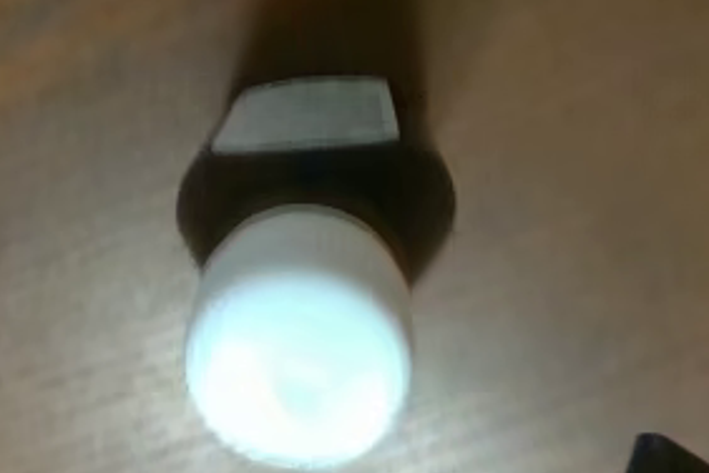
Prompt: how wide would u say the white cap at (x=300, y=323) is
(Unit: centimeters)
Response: ~2.7 centimeters

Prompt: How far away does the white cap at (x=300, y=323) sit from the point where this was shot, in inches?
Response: ~3.9 inches

